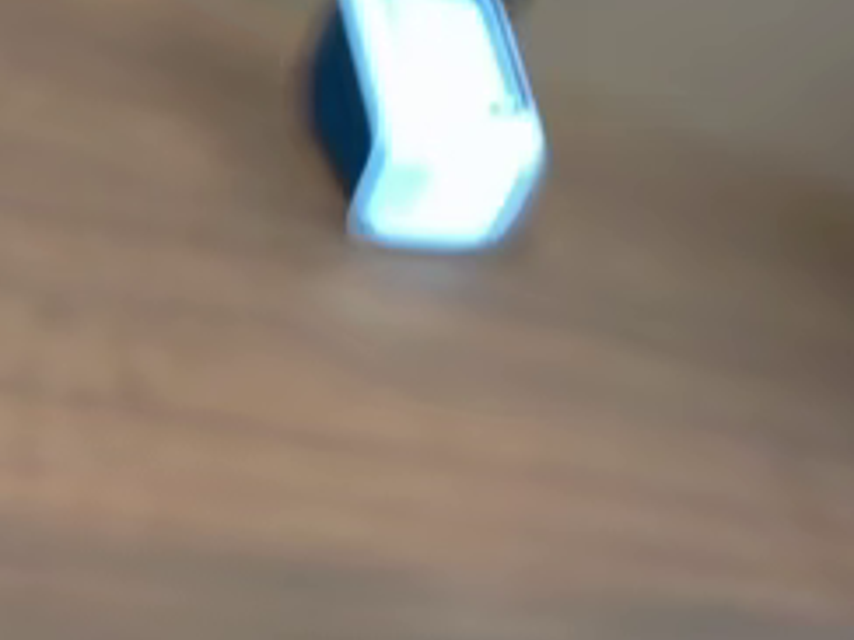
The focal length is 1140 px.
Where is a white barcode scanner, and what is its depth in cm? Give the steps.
Pixel: (425, 110)
Opposite edges: (317, 126), (518, 64)
Size in the image = √((518 - 317)² + (126 - 64)²) = 210 px
Actual size ≈ 10.2 cm
Depth = focal length · actual size / size in the image = 1140 · 10.2 / 210 = 55.4 cm
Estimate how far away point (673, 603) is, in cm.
45.5
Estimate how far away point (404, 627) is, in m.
0.39
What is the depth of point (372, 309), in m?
0.51
